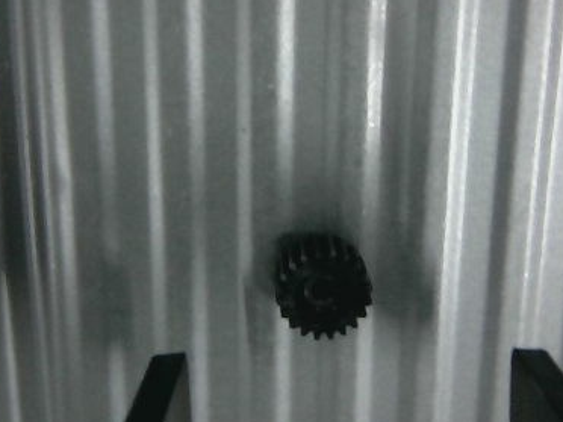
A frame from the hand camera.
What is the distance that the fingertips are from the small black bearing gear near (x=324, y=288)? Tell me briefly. Something like 2.2 cm.
